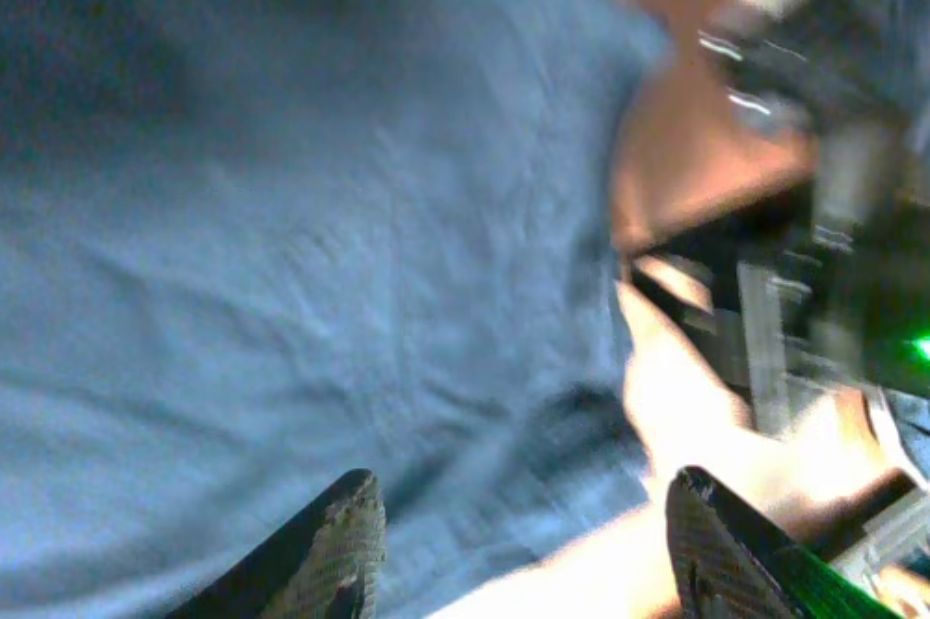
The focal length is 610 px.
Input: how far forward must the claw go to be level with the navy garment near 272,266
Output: 11.7 cm
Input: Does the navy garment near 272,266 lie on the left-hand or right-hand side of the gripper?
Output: Left
